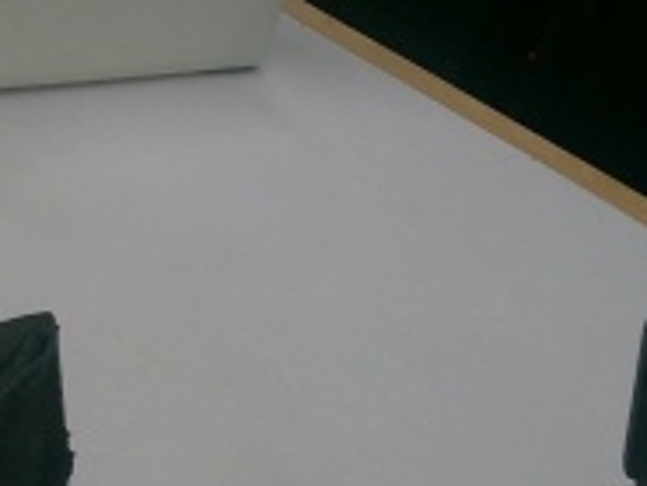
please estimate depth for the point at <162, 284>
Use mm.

Looking through the camera, the point at <162, 284> is about 269 mm away.

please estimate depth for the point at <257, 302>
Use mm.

Looking through the camera, the point at <257, 302> is about 276 mm away.

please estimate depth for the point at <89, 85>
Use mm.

Looking through the camera, the point at <89, 85> is about 381 mm away.

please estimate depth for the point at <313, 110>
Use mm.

Looking through the camera, the point at <313, 110> is about 440 mm away.

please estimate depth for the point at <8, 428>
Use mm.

Looking through the camera, the point at <8, 428> is about 73 mm away.

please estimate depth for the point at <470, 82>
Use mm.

Looking through the camera, the point at <470, 82> is about 1675 mm away.

